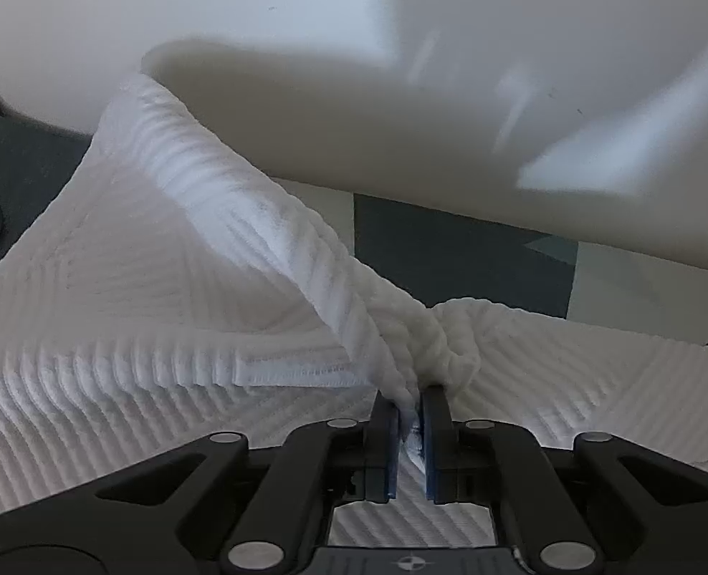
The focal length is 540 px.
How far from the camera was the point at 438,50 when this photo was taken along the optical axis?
0.606ft

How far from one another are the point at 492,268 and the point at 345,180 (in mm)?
79

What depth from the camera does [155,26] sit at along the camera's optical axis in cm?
17.9

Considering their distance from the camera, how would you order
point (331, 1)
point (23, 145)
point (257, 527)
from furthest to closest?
1. point (23, 145)
2. point (331, 1)
3. point (257, 527)

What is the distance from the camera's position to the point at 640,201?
23.5 centimetres

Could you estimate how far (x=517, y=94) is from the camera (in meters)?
0.198

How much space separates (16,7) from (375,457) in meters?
0.221

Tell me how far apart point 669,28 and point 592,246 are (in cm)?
12.9

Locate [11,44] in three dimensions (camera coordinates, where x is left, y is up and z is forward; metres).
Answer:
(0.154, 0.103, 0.181)

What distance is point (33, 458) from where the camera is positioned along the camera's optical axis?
0.423 feet

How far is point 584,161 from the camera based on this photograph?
0.721ft

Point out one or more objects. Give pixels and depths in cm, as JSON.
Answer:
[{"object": "white garment", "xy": [72, 315], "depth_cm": 15.4}, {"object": "patterned counter", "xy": [443, 243], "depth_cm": 24.4}]

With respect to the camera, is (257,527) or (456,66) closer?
(257,527)

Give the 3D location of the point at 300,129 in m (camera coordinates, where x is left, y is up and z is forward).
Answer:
(0.023, 0.066, 0.217)

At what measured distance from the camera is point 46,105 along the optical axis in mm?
207

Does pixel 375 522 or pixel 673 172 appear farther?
pixel 673 172

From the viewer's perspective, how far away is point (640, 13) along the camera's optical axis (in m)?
0.163

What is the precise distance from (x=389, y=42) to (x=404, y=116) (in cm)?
3.5
